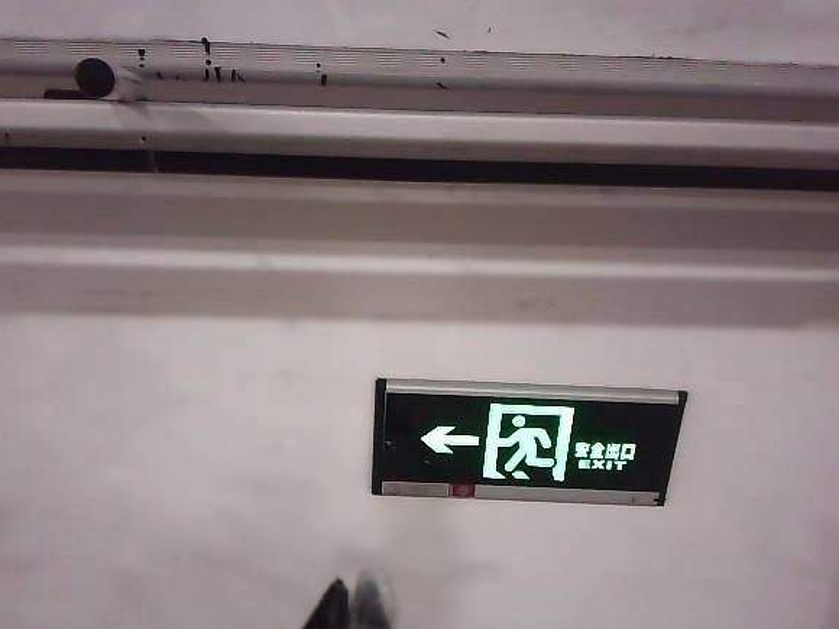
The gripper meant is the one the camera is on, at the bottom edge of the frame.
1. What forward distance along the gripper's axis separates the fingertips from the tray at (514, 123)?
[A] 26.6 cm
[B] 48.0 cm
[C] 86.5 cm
A
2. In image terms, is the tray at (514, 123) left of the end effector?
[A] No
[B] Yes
A
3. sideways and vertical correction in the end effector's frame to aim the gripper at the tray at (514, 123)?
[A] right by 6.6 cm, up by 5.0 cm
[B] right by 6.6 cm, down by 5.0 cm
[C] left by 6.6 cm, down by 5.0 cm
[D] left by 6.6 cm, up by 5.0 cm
A
